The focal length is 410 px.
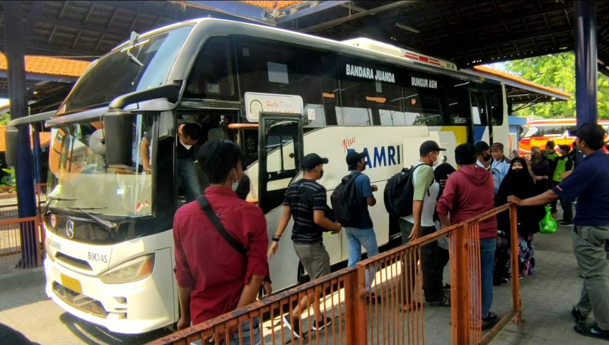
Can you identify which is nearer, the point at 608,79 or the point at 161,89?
the point at 161,89

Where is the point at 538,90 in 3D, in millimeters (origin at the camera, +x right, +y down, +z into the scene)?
(10254, -3602, 18141)

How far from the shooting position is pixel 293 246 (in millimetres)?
4438

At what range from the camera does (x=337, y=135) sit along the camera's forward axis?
19.5ft

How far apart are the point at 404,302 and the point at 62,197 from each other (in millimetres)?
3795

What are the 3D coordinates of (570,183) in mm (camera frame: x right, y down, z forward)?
(2555, 106, 3977)

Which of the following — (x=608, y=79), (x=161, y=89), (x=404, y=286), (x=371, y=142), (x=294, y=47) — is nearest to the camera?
(x=404, y=286)

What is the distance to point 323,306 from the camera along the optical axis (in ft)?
7.55

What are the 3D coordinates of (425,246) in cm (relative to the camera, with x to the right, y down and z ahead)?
(121, 74, 415)

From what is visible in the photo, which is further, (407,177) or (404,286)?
(407,177)

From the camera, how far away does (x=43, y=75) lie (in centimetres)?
1012

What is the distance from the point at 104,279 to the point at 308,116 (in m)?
3.07

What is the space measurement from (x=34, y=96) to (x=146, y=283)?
1414 cm

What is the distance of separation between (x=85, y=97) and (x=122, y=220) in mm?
1836

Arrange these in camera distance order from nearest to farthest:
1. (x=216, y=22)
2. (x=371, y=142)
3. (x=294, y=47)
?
(x=216, y=22), (x=294, y=47), (x=371, y=142)

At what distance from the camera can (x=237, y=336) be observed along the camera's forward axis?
7.70 ft

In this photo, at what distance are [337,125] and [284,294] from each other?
4172 millimetres

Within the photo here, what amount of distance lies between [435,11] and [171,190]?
27.9 feet

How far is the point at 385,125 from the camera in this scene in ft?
22.5

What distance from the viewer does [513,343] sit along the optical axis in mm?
4066

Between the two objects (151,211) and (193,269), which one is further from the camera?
(151,211)

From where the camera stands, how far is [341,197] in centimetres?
481

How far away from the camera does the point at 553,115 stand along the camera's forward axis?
4406 centimetres
